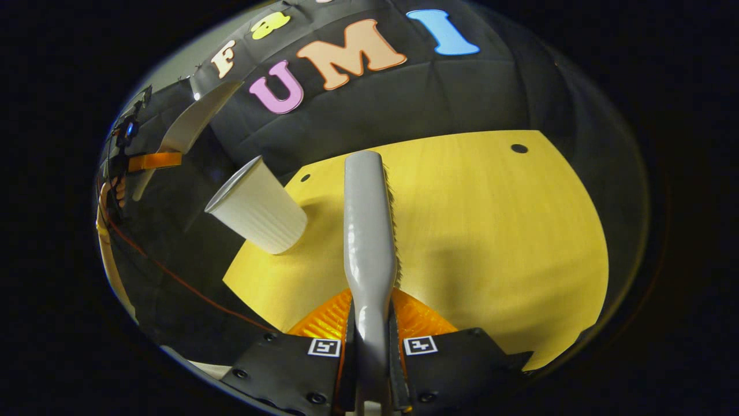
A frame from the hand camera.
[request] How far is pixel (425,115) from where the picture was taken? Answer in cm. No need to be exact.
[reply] 52 cm
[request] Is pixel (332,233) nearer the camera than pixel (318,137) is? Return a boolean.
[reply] True
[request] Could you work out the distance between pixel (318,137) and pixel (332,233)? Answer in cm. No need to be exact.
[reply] 51 cm
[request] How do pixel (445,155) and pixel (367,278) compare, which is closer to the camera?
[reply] Pixel (367,278)
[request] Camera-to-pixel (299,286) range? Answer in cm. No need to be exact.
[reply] 38 cm
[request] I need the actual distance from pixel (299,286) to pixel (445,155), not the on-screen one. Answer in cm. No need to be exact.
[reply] 53 cm
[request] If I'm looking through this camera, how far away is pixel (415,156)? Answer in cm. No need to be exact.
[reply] 52 cm
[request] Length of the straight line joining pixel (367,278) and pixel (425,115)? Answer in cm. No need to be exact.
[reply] 65 cm
